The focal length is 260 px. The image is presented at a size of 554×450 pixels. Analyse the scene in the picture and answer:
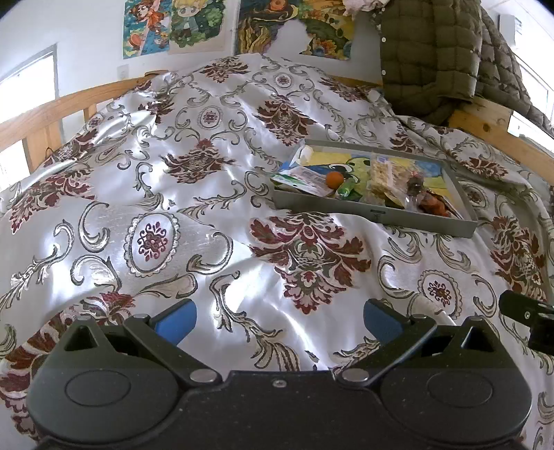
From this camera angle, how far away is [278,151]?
0.58m

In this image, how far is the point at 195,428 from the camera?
1.65 inches

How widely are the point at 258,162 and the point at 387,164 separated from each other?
27.0 cm

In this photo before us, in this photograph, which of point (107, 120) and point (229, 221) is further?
point (107, 120)

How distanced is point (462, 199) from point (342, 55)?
0.95 meters

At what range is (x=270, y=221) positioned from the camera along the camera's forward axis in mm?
343

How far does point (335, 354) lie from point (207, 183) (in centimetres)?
32.8

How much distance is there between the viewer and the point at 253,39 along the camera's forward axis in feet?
2.91

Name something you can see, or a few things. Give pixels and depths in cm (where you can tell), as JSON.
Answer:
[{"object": "shallow grey tray", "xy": [374, 212], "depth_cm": 37.3}, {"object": "small orange ball", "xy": [334, 179]}]

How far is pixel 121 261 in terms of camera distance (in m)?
0.25

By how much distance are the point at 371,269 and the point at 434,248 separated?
120 mm

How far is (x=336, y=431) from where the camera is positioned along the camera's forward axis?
0.04 m

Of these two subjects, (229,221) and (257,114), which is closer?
(229,221)

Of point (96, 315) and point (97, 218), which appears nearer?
point (96, 315)

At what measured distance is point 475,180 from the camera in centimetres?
43.3

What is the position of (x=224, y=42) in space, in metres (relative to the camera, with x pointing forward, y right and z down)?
(0.881, -0.244, -0.870)

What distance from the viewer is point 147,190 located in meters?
0.37

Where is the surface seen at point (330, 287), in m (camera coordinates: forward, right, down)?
(0.282, 0.057, 0.054)
